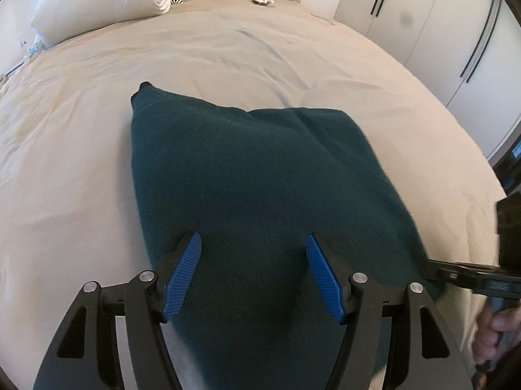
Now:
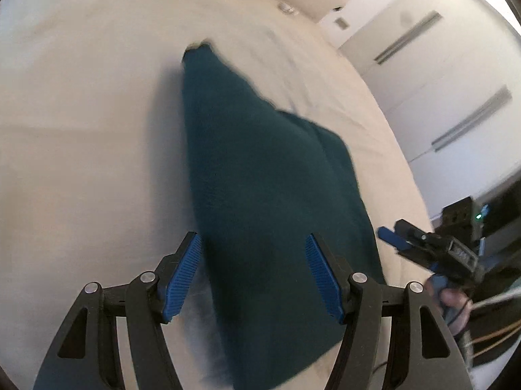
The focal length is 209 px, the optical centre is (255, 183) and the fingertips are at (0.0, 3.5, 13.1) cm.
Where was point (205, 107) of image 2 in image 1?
[156, 144]
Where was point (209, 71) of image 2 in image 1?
[158, 105]
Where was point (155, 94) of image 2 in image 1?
[122, 151]
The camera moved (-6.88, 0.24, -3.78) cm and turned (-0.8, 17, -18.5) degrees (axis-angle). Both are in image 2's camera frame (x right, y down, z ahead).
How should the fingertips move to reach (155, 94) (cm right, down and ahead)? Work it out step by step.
Match in image 1: (122, 151)
Lens distortion: too large to triangulate
Depth ≈ 17.6 cm
Right of the camera ≈ -9.9 cm
Down from the camera ≈ -8.8 cm
From the fingertips = (right, down, depth) - fingertips = (-9.9, -8.8, 17.6) - (0.0, 3.5, 13.1) = (-9.9, -12.3, 4.5) cm
Would the fingertips close on that exact spot? no
